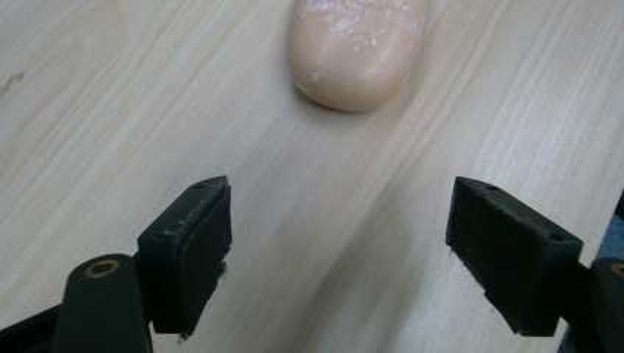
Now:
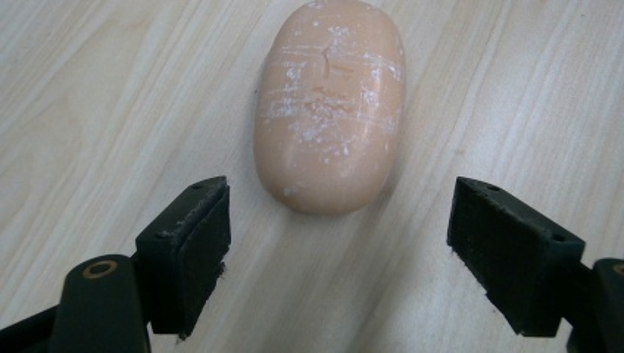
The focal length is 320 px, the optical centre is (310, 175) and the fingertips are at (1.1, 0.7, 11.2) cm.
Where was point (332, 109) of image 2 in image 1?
[365, 7]
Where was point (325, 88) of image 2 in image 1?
out of view
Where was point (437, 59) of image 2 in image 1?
out of view
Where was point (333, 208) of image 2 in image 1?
[357, 95]
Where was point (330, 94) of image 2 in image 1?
out of view
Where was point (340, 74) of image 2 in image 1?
out of view
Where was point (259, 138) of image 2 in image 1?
[294, 31]
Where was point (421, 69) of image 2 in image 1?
[446, 1]
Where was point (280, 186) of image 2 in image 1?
[310, 70]
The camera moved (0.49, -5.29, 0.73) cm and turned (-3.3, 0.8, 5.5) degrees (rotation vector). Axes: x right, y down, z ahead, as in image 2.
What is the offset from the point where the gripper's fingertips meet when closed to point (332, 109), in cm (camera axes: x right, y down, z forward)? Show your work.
Match in image 1: (365, 7)
Lens distortion: small
With the camera's turn undone = (365, 7) rotated by (3.3, -0.8, -5.5) degrees = (344, -21)
Disparity in y = -21 - 109 = -130 px
Pixels from centre = -21 - 175 = -196 px
Depth = (focal length * move down - pixels from centre * move ahead) / disparity = (320 * (-5.29) - (-196) * 0.73) / (-130) = (-1692.8 - (-143.08)) / (-130) = -1549.72 / (-130) = 11.9 cm
Right of the camera = (x - centre x) * depth / focal length = (332 - 310) * 11.9 / 320 = 0.8 cm
Down from the camera = (y - centre y) * depth / focal length = (109 - 175) * 11.9 / 320 = -2.5 cm
From the fingertips = (right, down, depth) - fingertips = (0.8, -2.5, 11.9) - (1.1, 0.7, 11.2) = (-0.3, -3.2, 0.7) cm
Is that point where the fingertips would close? no
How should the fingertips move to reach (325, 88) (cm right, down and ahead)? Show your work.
Match in image 1: out of view, so can't triangulate
Depth by eye: about 11.9 cm
Right of the camera = (x - centre x) * depth / focal length = (325 - 310) * 11.9 / 320 = 0.6 cm
Down from the camera = (y - centre y) * depth / focal length = (88 - 175) * 11.9 / 320 = -3.2 cm
From the fingertips = (right, down, depth) - fingertips = (0.6, -3.2, 11.9) - (1.1, 0.7, 11.2) = (-0.5, -3.9, 0.7) cm
Is that point where the fingertips would close? no
